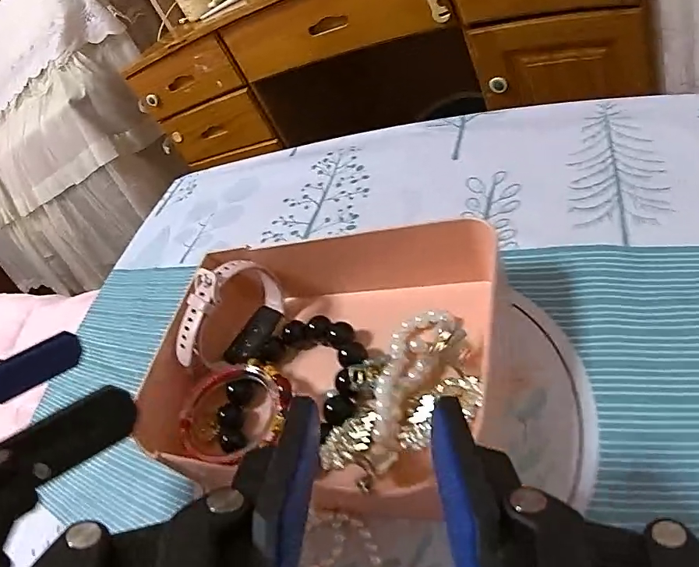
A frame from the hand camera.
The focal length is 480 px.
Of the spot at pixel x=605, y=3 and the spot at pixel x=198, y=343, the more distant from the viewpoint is the spot at pixel x=605, y=3.
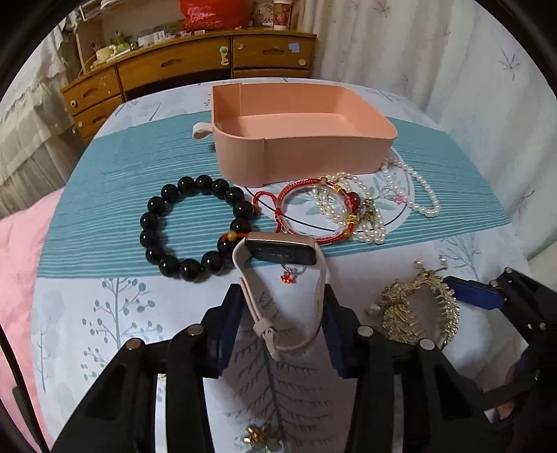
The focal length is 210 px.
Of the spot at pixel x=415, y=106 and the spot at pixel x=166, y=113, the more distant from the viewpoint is the spot at pixel x=415, y=106.
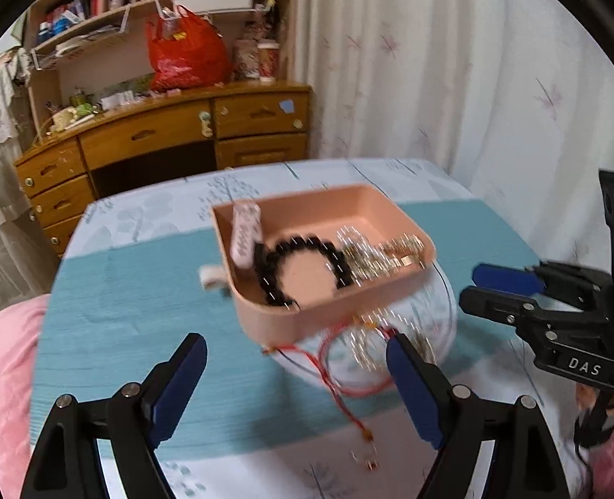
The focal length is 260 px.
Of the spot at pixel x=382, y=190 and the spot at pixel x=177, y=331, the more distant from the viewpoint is the spot at pixel x=382, y=190.
